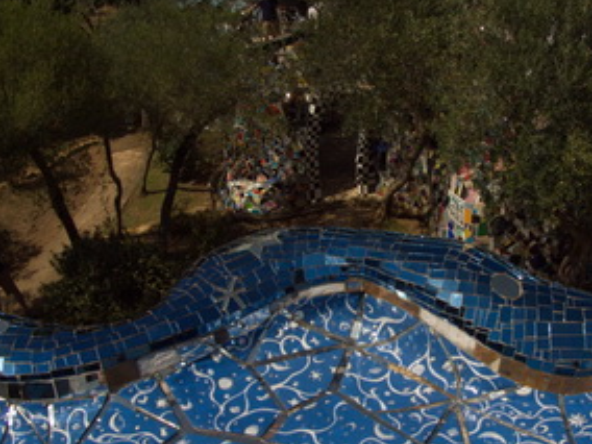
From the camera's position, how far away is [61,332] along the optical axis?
411cm

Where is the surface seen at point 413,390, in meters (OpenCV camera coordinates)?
(0.51, 0.74, 4.08)

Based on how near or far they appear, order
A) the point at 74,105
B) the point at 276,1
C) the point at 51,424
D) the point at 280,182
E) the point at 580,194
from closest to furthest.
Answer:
the point at 51,424 → the point at 580,194 → the point at 74,105 → the point at 280,182 → the point at 276,1

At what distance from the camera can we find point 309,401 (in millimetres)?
4062

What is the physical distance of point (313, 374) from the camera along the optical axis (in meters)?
4.14

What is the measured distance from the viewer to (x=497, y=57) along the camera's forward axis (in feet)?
33.4

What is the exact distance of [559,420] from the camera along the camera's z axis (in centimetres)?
399

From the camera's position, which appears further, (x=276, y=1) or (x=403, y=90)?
(x=276, y=1)

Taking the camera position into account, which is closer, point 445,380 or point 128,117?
point 445,380

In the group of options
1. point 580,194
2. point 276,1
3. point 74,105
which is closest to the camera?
point 580,194

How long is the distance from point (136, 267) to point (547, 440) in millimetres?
9342

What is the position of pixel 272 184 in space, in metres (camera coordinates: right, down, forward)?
(-0.39, -0.63, 16.34)

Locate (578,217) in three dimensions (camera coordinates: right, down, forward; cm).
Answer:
(323, -6, 1054)

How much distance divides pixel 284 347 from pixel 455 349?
30.0 inches

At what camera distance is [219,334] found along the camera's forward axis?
4.13 m

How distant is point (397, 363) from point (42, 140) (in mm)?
8800

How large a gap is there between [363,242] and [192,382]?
0.98 meters

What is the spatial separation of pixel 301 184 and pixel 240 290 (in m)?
12.6

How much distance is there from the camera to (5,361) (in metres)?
3.98

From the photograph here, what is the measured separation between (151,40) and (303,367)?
10048mm

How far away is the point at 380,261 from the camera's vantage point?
4.24 m

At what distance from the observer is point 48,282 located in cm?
1397

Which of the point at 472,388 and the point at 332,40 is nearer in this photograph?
the point at 472,388
